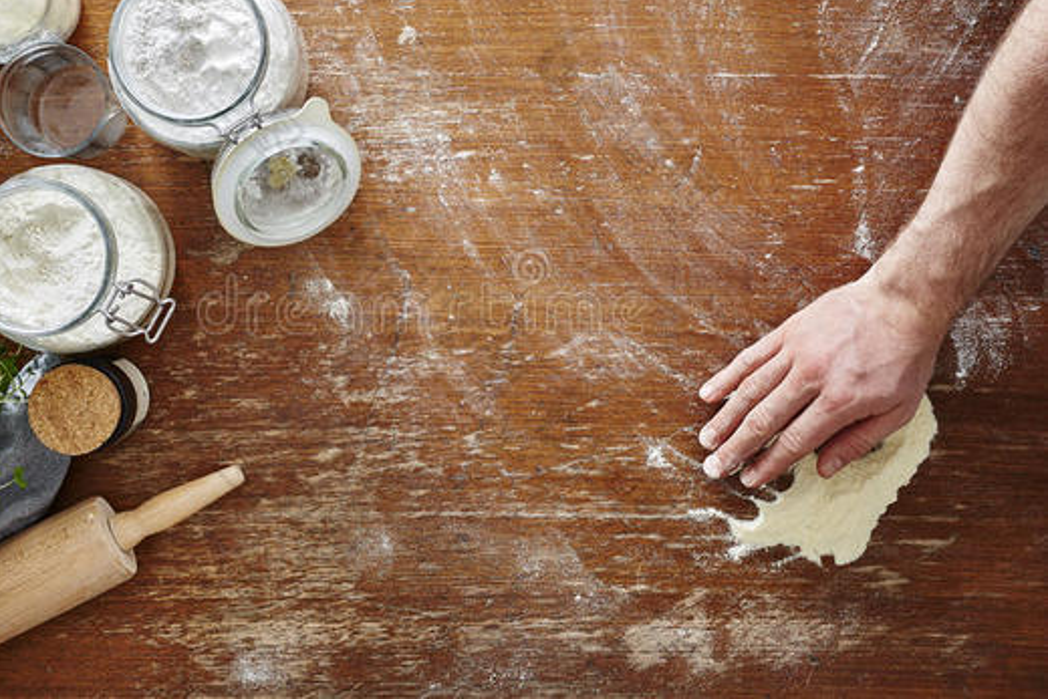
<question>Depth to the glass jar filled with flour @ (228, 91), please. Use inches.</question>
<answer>24.8</answer>
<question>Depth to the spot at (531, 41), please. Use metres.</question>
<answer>0.715</answer>
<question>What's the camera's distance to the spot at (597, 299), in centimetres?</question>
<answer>72.0</answer>
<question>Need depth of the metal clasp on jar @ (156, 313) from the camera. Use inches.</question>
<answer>25.8</answer>
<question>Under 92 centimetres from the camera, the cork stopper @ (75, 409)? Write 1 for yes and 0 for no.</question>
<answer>1</answer>
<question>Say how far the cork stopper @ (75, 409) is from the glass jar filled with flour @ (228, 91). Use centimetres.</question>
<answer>21.1</answer>
